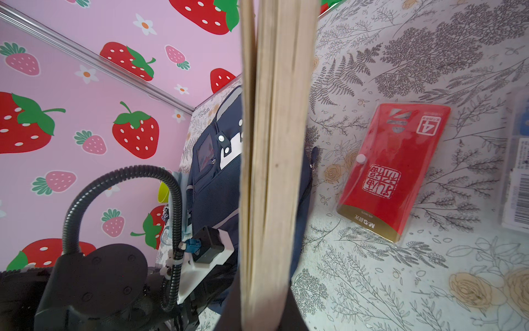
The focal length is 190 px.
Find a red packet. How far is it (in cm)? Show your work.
Position in the image: (390, 167)
Edge pixels: (365, 227), (415, 103)
Size in pixels = sqrt((415 - 365)**2 + (227 - 103)**2) = 134 px
Actual size ~ 16.3 cm
Depth = focal length * actual size / size in pixels = 190 * 16.3 / 134 = 23.1 cm
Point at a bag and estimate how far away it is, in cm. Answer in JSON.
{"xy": [212, 192], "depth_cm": 42.0}
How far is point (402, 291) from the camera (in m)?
0.203
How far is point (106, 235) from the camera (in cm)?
66.0
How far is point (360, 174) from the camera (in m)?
0.264
